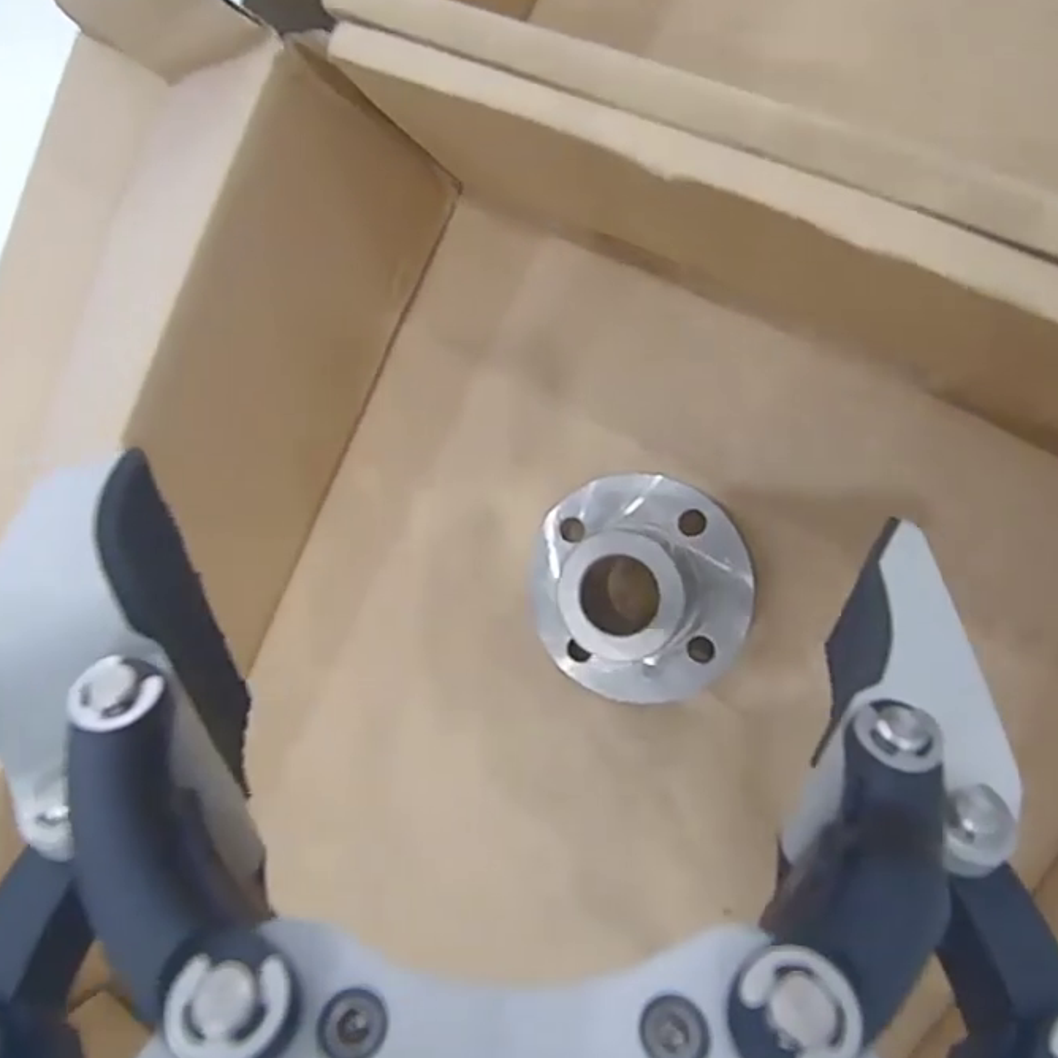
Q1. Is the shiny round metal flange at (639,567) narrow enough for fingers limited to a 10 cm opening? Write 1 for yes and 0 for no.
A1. 1

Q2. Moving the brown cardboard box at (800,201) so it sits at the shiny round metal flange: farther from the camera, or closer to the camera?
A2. farther

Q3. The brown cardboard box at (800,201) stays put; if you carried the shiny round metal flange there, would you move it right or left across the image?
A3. right

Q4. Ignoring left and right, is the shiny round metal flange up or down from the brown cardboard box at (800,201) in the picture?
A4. down

